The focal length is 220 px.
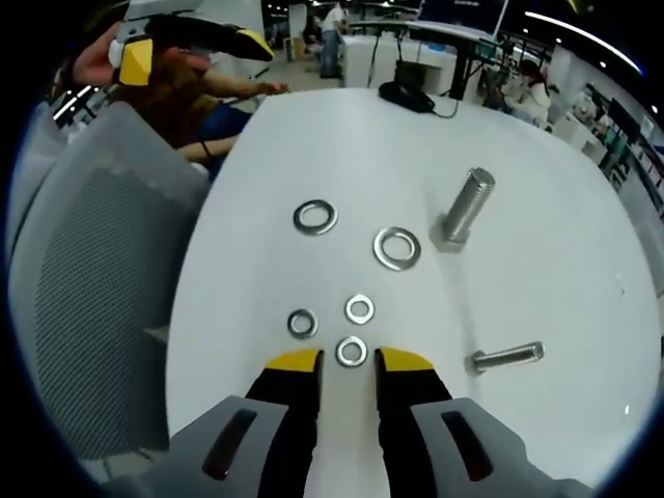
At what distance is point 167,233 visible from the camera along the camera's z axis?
17.9 cm

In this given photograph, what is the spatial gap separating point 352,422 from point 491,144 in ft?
1.266

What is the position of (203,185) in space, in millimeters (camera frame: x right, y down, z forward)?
(-174, -86, 231)

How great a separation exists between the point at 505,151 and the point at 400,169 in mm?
217

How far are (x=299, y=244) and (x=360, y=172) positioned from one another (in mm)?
98

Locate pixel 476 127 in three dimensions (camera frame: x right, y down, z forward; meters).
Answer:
(0.238, -0.221, 0.286)

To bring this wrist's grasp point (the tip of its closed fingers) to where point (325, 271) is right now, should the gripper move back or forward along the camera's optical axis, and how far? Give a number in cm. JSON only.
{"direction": "forward", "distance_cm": 2.7}

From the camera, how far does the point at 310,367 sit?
89mm

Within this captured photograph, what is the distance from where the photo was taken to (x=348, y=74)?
58.34 inches

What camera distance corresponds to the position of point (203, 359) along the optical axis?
0.118 metres

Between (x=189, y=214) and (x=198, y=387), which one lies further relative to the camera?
(x=189, y=214)

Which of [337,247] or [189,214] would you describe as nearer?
[337,247]

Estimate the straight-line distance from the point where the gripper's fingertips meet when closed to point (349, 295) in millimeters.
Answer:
38

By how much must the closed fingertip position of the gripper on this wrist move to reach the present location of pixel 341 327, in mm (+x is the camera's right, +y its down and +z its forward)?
(-4, -15, 7)

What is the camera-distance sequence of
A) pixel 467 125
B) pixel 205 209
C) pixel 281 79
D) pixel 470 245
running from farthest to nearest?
1. pixel 281 79
2. pixel 467 125
3. pixel 205 209
4. pixel 470 245

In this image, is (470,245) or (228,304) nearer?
(228,304)

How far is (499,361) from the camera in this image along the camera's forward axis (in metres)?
0.086

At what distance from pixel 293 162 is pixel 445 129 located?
0.763ft

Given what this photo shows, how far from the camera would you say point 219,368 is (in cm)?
11.6

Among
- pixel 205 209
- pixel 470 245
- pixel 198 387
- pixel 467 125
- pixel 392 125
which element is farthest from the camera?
pixel 467 125

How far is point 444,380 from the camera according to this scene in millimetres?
111

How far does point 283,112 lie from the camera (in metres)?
0.298

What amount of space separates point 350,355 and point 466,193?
0.124 metres

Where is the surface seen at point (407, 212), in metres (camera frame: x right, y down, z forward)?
(0.056, -0.035, 0.179)

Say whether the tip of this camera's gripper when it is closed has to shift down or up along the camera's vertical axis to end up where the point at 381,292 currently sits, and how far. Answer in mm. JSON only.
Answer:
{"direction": "up", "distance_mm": 36}

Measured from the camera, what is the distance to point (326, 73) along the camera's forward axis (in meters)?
2.647

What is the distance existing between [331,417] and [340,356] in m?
0.040
